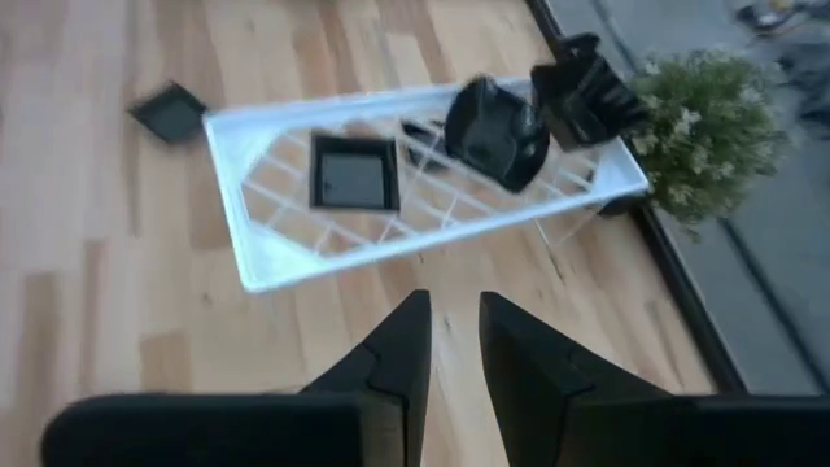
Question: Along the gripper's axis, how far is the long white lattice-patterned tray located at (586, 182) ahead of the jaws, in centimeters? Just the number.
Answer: 27.2

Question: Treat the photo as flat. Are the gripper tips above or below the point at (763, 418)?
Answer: Above

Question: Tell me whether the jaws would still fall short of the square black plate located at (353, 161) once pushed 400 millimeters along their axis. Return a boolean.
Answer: False

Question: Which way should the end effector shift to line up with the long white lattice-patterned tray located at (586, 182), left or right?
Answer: right

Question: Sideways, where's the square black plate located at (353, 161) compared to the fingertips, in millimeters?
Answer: left by 57

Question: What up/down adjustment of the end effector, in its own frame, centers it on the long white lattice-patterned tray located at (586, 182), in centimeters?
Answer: down by 3.1

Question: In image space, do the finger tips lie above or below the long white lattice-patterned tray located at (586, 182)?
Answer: Below

